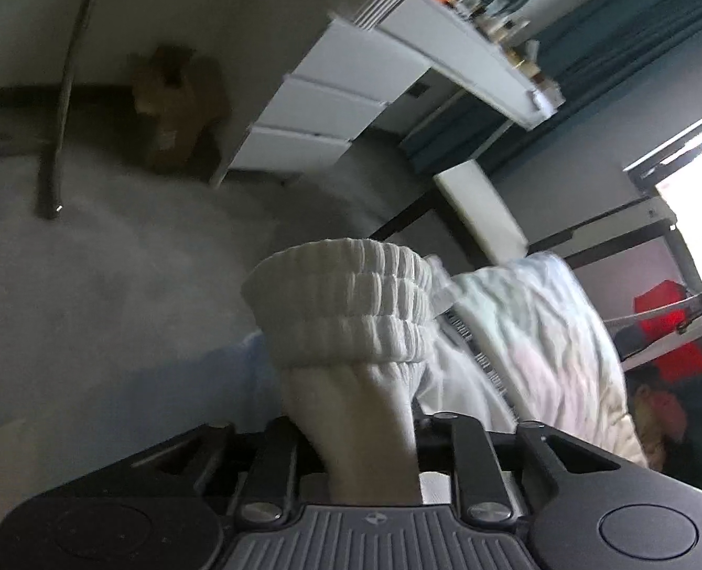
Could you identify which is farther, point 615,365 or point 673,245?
point 673,245

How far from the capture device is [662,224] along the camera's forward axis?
0.788 m

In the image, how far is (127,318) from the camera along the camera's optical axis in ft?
2.473

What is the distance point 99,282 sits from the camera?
739mm

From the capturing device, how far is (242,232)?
106.4cm

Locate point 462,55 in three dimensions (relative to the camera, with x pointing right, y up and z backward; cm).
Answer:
(30.2, 65.8, -93.3)

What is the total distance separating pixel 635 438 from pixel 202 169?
1293mm

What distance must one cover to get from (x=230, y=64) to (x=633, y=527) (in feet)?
3.856

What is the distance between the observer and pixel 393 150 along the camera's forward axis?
1886mm

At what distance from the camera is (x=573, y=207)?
160.1 cm

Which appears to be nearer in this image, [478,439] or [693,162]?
[478,439]

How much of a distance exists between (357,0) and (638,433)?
160.1 cm

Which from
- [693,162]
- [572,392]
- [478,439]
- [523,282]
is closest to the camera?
[478,439]

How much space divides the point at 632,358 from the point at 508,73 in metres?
1.028

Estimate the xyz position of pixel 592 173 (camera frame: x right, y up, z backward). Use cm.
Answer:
(112.6, 54.3, -152.8)

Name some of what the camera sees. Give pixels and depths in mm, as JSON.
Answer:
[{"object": "white garment", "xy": [531, 333], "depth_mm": 473}, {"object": "grey floor", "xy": [111, 281], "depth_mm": 761}]

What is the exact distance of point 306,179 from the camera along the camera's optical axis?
4.436 feet

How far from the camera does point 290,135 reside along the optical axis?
3.251 ft
